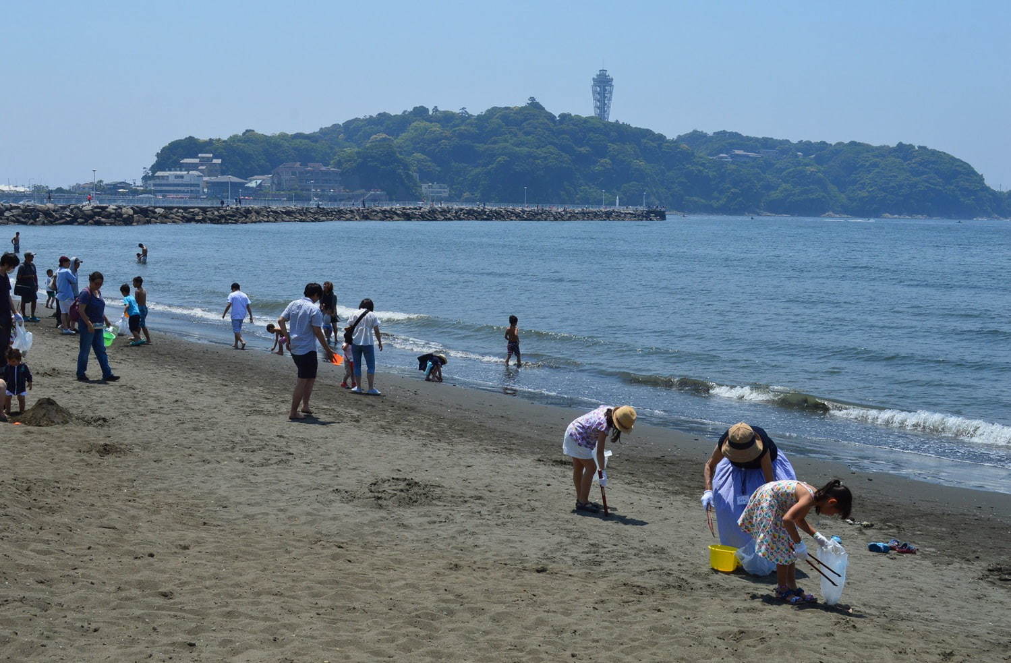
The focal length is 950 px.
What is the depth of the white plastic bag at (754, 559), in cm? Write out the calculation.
Endpoints: (741, 546), (768, 576)
Physical size ≈ 29.5 cm
Size in the image = sqrt((768 - 741)^2 + (576 - 546)^2) = 40 px
Distance = focal length * physical size / size in the image = 950 * 29.5 / 40 = 700.6 cm
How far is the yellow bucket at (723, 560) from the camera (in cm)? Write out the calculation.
Endpoints: (708, 558), (738, 559)
Physical size ≈ 22.5 cm
Size in the image = sqrt((738 - 708)^2 + (559 - 558)^2) = 30 px
Distance = focal length * physical size / size in the image = 950 * 22.5 / 30 = 712.5 cm
